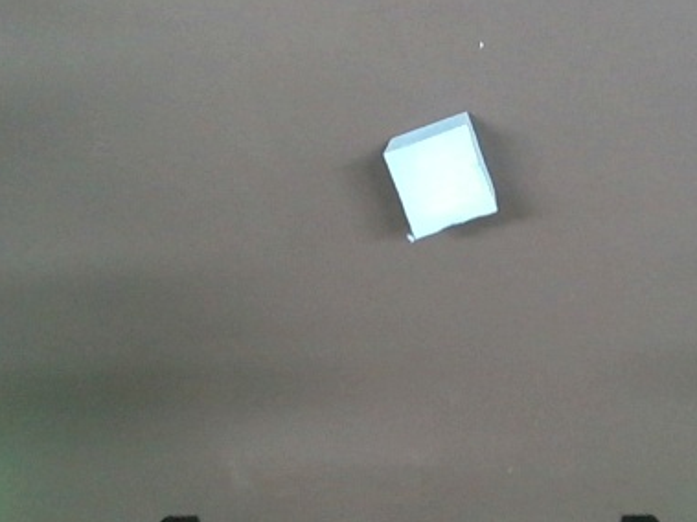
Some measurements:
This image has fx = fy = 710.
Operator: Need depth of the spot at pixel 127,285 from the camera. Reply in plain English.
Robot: It's 591 millimeters away.
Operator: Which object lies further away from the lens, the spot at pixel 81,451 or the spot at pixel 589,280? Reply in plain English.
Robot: the spot at pixel 81,451
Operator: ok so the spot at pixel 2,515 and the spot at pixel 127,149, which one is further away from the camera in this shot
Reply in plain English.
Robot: The spot at pixel 2,515 is further away.
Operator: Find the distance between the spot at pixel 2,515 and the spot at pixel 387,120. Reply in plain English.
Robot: They're about 510 millimeters apart.
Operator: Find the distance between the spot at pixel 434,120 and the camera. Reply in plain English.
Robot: Approximately 511 millimeters.
